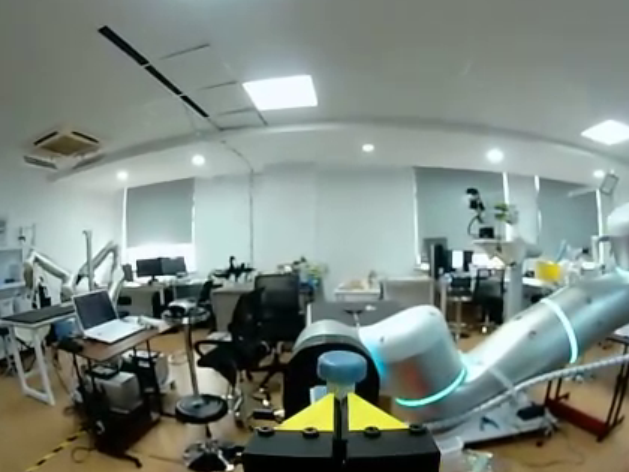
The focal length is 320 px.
1. Quick check: how far is point x=153, y=149 from point x=575, y=457 in feet?
16.2 ft.
2. Is point x=297, y=126 further back in the scene than point x=575, y=457?
Yep.
3. Give me the range from the camera to point x=138, y=468. Give it in feet.
4.1 ft.
4. How far away does point x=435, y=265 sit from the point where this was shot in feet?
14.7 ft.
5. Depth reading at point x=153, y=149 in feet?
11.6 ft.
6. i need the depth for point x=367, y=261
Give it in feet.
15.8 ft.
7. What's the distance from my viewpoint to point x=439, y=129 in feet?
10.6 ft.
